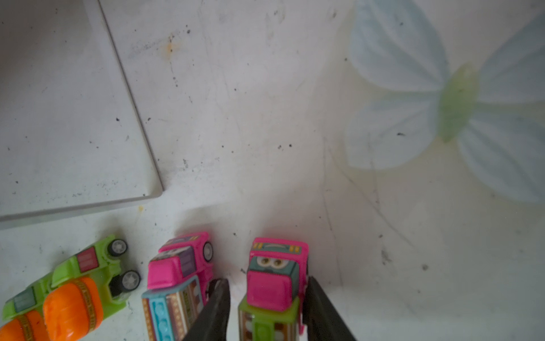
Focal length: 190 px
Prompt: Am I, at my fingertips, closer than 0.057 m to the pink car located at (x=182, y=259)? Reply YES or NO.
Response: YES.

